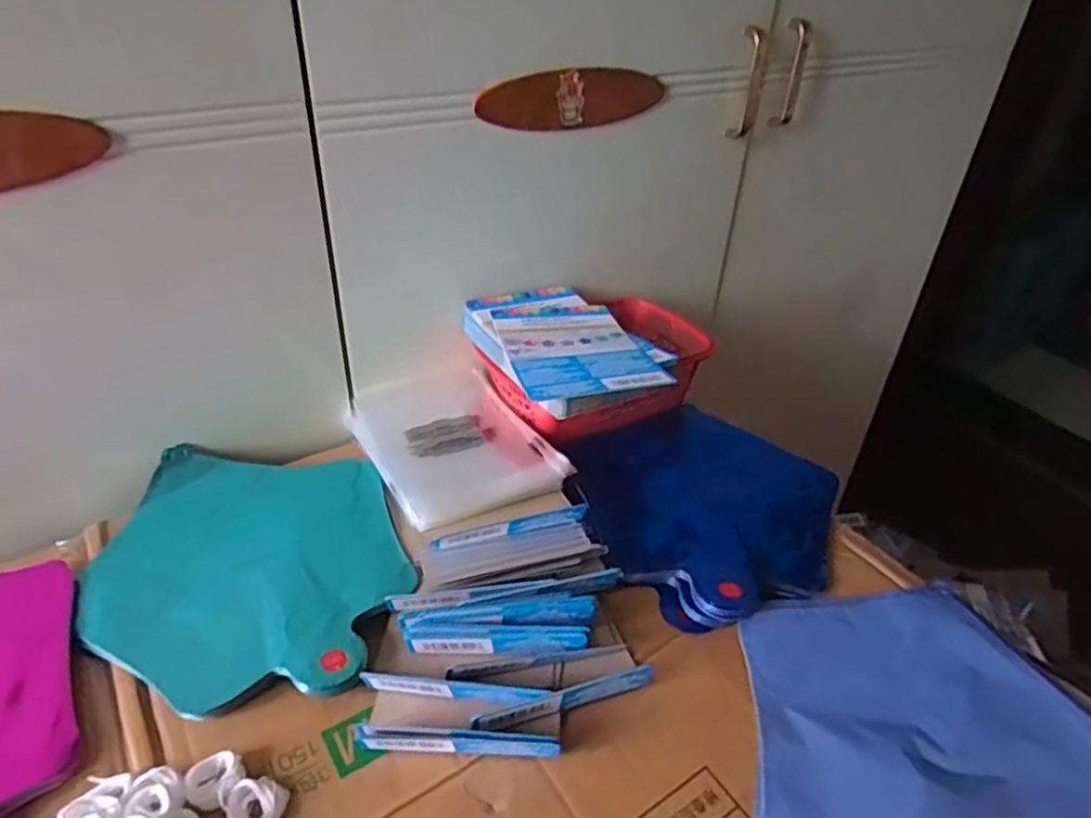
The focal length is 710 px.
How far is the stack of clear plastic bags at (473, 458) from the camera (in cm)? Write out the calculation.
Endpoints: (346, 416), (574, 471)
Physical size ~ 20.5 cm
Apparent size = sqrt((574 - 346)**2 + (471 - 416)**2) = 235 px
Distance = focal length * physical size / apparent size = 710 * 20.5 / 235 = 61.9 cm
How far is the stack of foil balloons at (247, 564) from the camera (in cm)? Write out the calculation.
Endpoints: (79, 582), (419, 582)
Physical size ~ 24.4 cm
Apparent size = 419 - 79 = 340 px
Distance = focal length * physical size / apparent size = 710 * 24.4 / 340 = 51.0 cm
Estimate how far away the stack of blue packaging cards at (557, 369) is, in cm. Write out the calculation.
Endpoints: (465, 306), (675, 382)
Physical size ~ 19.6 cm
Apparent size = sqrt((675 - 465)**2 + (382 - 306)**2) = 223 px
Distance = focal length * physical size / apparent size = 710 * 19.6 / 223 = 62.4 cm
